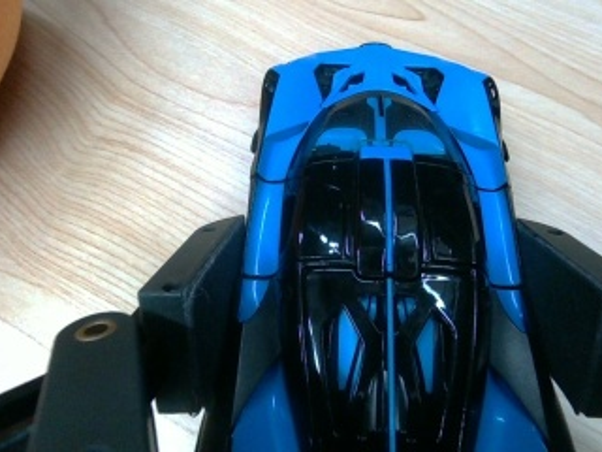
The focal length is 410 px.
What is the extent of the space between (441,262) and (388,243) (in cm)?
1.1

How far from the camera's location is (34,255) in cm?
13.4

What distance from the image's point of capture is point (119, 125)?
0.150 meters

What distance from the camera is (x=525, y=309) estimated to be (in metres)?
0.078

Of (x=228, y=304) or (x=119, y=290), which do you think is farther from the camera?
(x=119, y=290)

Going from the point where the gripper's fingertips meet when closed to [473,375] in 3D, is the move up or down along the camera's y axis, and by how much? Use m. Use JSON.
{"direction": "down", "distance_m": 0.021}

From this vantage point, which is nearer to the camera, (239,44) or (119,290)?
(119,290)

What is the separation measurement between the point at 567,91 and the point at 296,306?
0.130 m

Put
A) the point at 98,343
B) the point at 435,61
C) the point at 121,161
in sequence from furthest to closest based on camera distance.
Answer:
the point at 121,161 → the point at 435,61 → the point at 98,343

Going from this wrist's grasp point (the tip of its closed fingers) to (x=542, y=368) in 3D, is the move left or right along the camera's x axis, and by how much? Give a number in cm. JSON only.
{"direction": "right", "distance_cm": 2.7}

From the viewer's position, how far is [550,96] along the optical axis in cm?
13.8

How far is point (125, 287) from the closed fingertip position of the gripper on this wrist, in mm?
73

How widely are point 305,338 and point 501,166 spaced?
0.188 ft

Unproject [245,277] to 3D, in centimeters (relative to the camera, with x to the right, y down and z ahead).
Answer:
(-1.1, 1.1, 8.5)

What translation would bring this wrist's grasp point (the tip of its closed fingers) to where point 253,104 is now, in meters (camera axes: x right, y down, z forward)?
(-0.035, -0.050, 0.037)

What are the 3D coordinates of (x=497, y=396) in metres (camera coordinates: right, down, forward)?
(0.036, 0.031, 0.071)

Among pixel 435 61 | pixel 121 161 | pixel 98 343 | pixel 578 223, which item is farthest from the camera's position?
pixel 121 161

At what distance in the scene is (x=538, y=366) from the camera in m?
0.073

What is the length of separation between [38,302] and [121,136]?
60 millimetres

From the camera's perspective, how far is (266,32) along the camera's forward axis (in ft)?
0.525

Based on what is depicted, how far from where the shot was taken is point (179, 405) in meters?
0.070

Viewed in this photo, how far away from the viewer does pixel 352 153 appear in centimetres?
8.9

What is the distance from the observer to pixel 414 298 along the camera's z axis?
0.076 metres

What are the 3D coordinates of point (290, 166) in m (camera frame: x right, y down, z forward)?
(-0.002, -0.013, 0.092)

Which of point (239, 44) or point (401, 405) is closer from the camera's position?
point (401, 405)

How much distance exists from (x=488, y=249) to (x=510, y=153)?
6.6cm
